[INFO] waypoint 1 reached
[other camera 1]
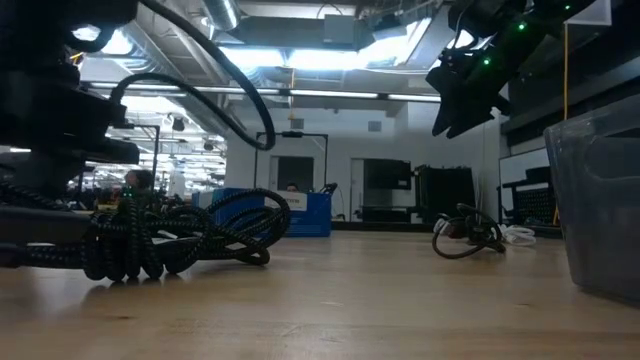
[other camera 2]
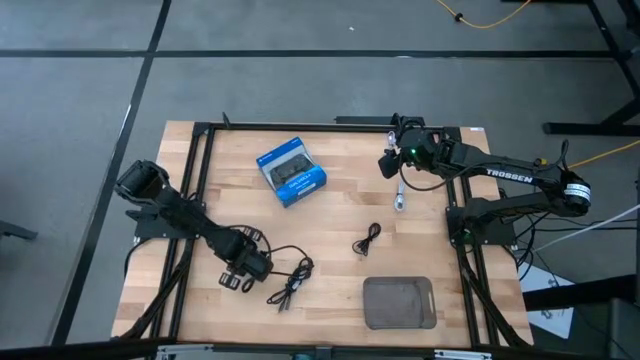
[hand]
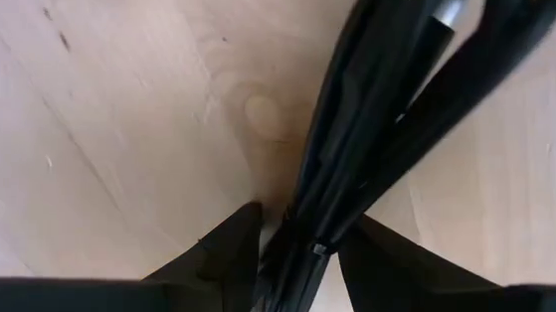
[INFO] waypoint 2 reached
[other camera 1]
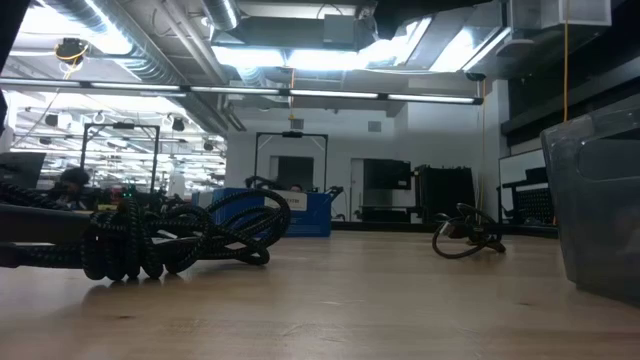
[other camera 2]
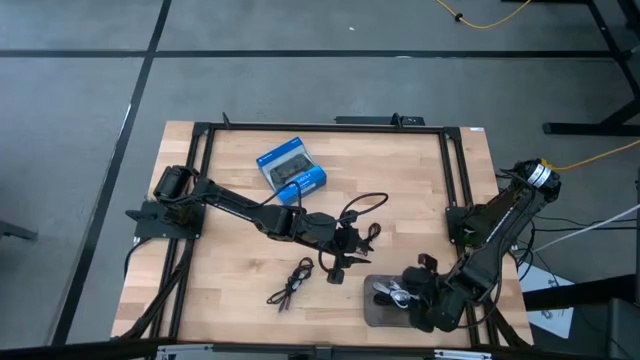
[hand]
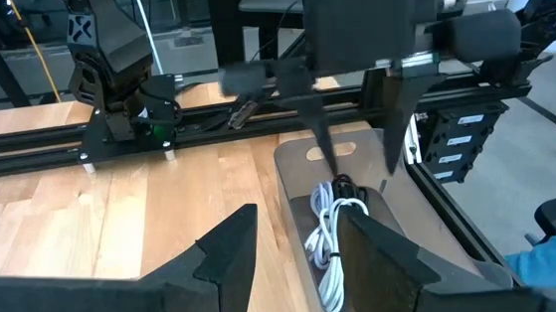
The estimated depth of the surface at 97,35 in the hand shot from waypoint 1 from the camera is 9.0 cm.
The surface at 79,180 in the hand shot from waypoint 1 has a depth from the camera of 10.9 cm.
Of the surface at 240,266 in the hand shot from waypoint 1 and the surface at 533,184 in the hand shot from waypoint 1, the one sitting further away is the surface at 533,184 in the hand shot from waypoint 1.
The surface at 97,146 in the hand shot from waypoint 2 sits 42.0 cm from the camera.
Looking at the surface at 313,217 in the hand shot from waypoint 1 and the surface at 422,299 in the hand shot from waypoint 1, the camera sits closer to the surface at 422,299 in the hand shot from waypoint 1.
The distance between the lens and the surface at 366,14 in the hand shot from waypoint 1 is 7.6 cm.
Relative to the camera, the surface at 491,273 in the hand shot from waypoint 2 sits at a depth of 24.0 cm.
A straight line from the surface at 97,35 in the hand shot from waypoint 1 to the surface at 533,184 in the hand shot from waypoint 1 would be 14.1 cm long.
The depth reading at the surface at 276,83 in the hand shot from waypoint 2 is 22.4 cm.
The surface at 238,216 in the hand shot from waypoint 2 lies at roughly 9.3 cm from the camera.
